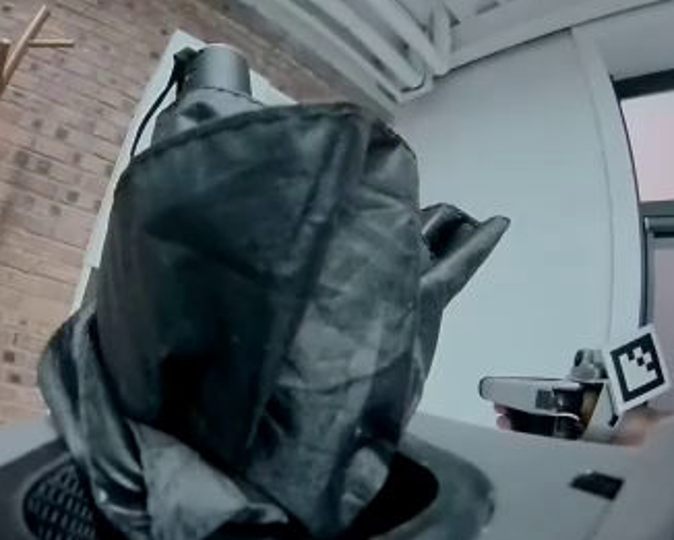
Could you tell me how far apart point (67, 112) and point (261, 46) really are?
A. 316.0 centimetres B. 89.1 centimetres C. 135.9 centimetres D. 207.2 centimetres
B
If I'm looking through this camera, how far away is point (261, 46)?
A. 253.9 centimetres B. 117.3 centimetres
B
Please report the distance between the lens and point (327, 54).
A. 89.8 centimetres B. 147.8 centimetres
B
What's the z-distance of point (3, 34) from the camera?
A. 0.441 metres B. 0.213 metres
A
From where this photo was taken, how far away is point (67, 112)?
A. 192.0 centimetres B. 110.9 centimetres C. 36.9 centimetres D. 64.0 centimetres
D
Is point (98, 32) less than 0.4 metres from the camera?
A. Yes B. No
B
